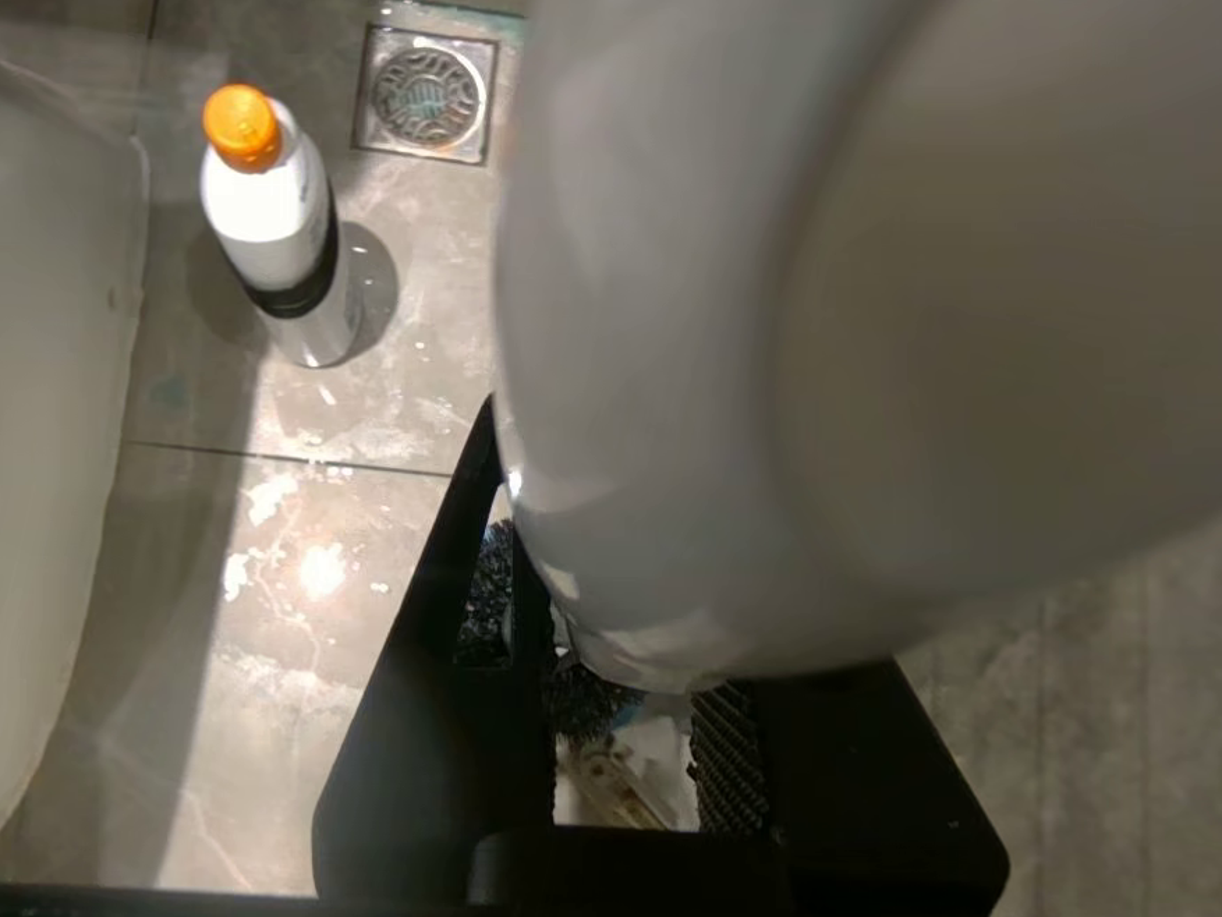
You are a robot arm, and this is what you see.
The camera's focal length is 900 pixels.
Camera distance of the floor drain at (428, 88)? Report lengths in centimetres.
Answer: about 67.7 centimetres
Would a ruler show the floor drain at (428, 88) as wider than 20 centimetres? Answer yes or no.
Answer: no
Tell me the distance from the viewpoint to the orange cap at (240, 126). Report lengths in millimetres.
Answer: about 383 millimetres
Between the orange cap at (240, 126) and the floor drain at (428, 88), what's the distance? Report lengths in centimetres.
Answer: about 32.7 centimetres
